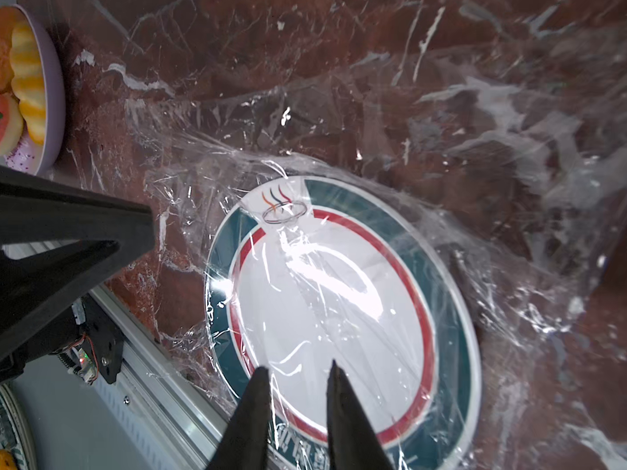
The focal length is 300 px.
Question: Teleop check — nudging the hand 4 cm forward, would it still be short of the plastic wrap at x=502, y=139?
Answer: yes

Question: Which way should I jog the tool to line it up with the plastic wrap at x=502, y=139, left or right?
Answer: right

Question: Vertically, in the tool's frame, how far is it from the tool tip's line to the plastic wrap at x=502, y=139 in centimeters? A rough figure will do.
Answer: up 5

